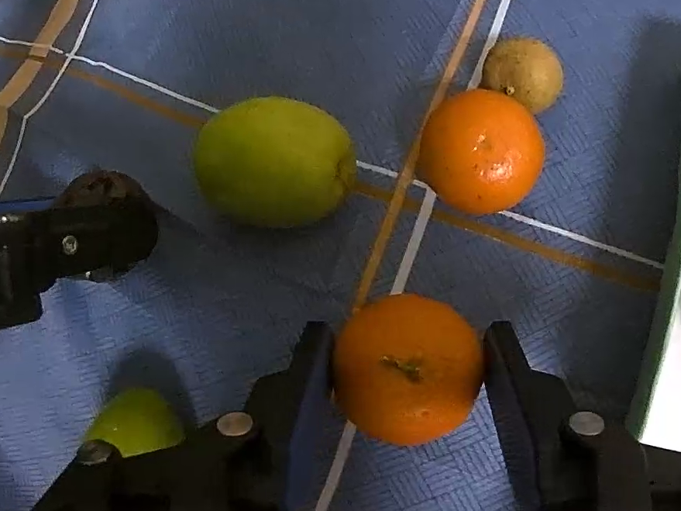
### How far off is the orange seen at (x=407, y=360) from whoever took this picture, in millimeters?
Roughly 100 millimeters.

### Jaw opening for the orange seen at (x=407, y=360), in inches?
Around 1.4 inches across.

